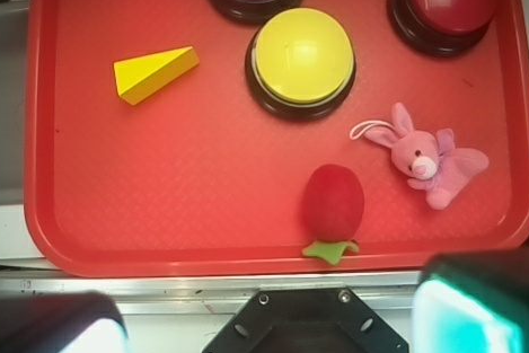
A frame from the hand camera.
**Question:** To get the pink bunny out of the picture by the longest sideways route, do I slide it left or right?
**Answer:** left

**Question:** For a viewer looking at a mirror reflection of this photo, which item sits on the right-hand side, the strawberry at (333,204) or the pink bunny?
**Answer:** the strawberry

